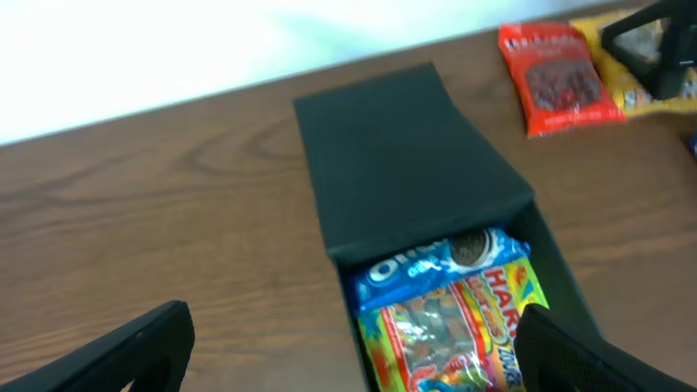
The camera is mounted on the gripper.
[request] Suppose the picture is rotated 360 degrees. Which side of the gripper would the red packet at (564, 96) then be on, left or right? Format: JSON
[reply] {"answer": "right"}
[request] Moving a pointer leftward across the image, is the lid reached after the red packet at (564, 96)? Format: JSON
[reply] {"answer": "yes"}
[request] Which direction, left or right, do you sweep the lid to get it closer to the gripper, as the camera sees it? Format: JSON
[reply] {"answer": "left"}
